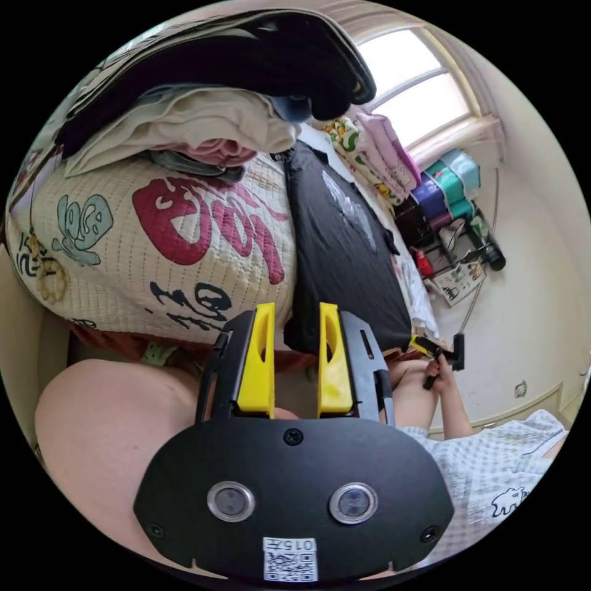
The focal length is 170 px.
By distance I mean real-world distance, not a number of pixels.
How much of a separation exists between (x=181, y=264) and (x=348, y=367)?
0.164 meters

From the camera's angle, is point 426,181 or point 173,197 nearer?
point 173,197

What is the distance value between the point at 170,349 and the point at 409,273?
0.988 metres

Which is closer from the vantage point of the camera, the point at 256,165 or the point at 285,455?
the point at 285,455

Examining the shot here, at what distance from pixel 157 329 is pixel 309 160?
1.924 feet

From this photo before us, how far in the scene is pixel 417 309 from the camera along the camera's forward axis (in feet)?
2.149

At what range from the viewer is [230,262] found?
16.8cm

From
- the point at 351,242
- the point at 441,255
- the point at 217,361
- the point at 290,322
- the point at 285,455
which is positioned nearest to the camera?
the point at 285,455

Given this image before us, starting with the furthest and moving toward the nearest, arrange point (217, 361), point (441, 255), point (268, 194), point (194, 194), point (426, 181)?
point (441, 255)
point (426, 181)
point (268, 194)
point (194, 194)
point (217, 361)

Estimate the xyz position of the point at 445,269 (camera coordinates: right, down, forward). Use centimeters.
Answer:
(180.1, -37.9, 161.3)

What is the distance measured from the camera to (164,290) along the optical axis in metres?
0.148

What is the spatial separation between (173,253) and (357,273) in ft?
1.021

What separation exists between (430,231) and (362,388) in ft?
8.623

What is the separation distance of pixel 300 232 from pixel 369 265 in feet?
0.760

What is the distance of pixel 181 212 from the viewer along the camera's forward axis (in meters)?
0.136

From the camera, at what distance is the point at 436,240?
1.915 metres

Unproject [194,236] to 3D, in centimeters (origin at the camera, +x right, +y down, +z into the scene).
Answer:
(-9.9, -6.3, 14.3)

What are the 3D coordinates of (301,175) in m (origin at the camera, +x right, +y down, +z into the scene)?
(0.010, -0.285, 0.332)

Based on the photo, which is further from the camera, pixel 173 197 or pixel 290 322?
pixel 290 322

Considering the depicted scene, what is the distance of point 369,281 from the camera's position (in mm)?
365

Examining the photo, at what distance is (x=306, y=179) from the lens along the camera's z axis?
1.143ft

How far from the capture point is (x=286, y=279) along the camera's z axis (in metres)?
0.217

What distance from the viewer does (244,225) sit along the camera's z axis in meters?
0.186
